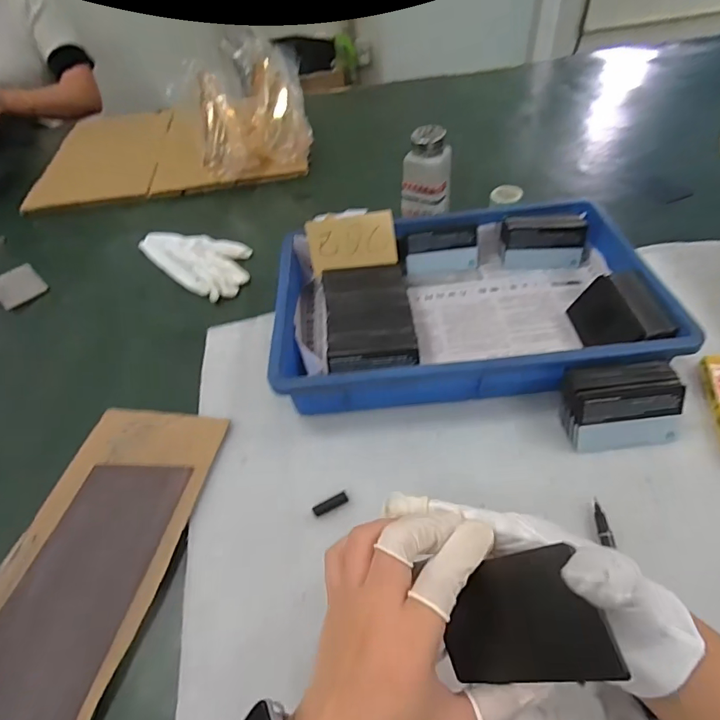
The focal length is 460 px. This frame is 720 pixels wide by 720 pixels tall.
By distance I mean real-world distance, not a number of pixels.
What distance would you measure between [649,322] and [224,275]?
47.1cm

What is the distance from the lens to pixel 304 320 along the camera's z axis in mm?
522

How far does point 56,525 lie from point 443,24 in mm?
1591

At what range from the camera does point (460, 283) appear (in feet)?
1.78

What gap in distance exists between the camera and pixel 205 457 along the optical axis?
1.353 feet

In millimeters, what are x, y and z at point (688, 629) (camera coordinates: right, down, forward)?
(171, 140, 238)

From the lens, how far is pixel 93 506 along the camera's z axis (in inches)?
15.40

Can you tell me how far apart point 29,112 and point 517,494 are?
1319 mm

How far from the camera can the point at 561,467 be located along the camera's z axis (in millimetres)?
386

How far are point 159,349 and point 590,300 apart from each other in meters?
0.47

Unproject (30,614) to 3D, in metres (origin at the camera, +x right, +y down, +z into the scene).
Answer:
(-0.243, 0.187, 0.336)

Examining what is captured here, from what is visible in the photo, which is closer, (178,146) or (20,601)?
(20,601)

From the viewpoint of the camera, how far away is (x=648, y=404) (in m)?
0.37

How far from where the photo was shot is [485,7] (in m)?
1.27

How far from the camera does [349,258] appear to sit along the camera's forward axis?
0.50m

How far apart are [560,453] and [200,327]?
409 millimetres

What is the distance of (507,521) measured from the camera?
0.26m

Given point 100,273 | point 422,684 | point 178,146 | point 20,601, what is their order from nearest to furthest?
point 422,684 → point 20,601 → point 100,273 → point 178,146

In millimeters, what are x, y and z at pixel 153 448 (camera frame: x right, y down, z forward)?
(-190, 81, 420)

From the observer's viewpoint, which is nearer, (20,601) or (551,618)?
(551,618)

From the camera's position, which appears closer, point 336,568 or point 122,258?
point 336,568

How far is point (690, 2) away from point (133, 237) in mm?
2033

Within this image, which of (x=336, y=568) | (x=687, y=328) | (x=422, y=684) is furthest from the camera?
(x=687, y=328)
